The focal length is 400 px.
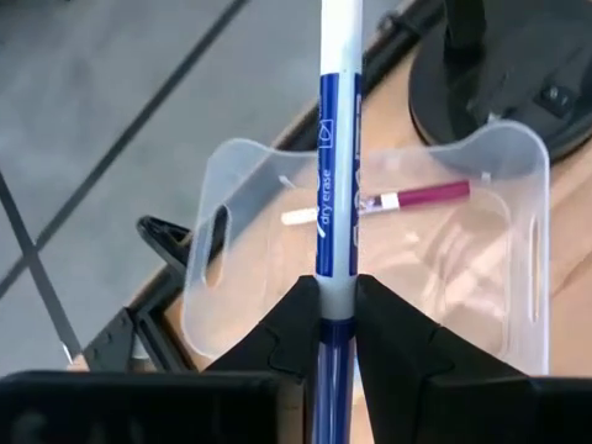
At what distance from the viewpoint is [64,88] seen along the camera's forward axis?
1.88 metres

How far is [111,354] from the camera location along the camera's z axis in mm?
331

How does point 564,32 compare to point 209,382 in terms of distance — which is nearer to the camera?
point 209,382

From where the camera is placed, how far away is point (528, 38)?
260mm

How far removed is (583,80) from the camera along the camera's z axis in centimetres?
24.2

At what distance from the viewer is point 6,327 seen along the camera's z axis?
154.7cm

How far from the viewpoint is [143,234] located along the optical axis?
335mm

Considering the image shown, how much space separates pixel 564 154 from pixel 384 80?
0.457 feet

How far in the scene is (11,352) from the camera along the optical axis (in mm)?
1492

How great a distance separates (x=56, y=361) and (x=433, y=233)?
152.7 cm

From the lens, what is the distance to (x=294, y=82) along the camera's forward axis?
4.468 ft

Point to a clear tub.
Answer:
[516, 241]

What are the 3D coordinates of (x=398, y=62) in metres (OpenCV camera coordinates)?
(0.082, -0.127, 0.319)

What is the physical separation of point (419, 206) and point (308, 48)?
4.081ft

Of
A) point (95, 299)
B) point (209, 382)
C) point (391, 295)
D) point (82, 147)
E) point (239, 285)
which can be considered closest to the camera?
point (209, 382)

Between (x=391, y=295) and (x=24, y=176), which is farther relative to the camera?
(x=24, y=176)

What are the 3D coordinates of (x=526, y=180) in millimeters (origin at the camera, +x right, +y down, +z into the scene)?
(155, -28, 270)

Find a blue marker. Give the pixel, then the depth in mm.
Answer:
[338, 173], 96 mm

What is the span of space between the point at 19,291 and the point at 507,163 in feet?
6.09
